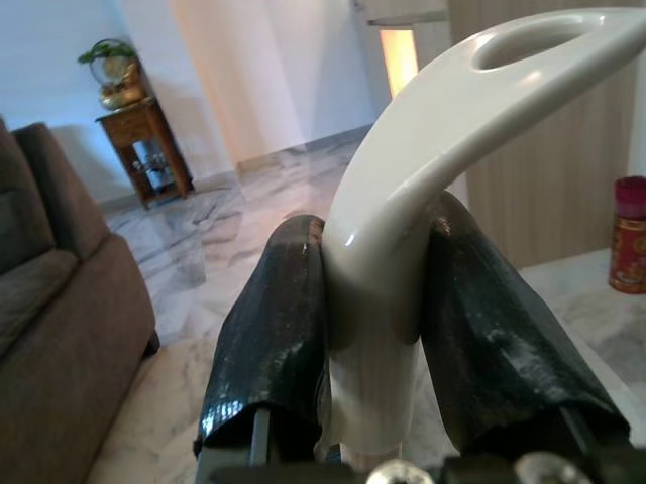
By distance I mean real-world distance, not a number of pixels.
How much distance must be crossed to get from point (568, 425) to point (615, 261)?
1.262m

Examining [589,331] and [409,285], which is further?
[589,331]

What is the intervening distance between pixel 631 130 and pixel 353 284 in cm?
134.0

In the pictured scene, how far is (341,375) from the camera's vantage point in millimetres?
90

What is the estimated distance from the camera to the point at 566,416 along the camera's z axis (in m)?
0.077

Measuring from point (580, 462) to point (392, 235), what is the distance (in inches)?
2.07

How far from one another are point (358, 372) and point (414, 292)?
26 millimetres

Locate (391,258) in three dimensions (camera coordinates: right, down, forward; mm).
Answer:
(11, 3, 67)

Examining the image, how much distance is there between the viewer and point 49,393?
35.34 inches

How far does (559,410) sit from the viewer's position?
0.254 feet

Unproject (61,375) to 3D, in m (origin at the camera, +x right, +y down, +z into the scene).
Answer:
(-0.598, 0.314, 0.932)

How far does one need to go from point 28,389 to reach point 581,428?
1065 millimetres

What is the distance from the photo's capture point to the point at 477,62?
69mm

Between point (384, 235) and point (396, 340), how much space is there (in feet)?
0.088

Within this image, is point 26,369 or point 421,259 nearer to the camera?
point 421,259

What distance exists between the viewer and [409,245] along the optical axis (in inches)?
2.63

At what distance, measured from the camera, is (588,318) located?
3.531 feet

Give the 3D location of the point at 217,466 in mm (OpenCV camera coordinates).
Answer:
(-21, 46, 83)

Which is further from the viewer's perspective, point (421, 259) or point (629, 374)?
point (629, 374)

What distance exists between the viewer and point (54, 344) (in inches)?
36.63

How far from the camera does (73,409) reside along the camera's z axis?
37.25 inches
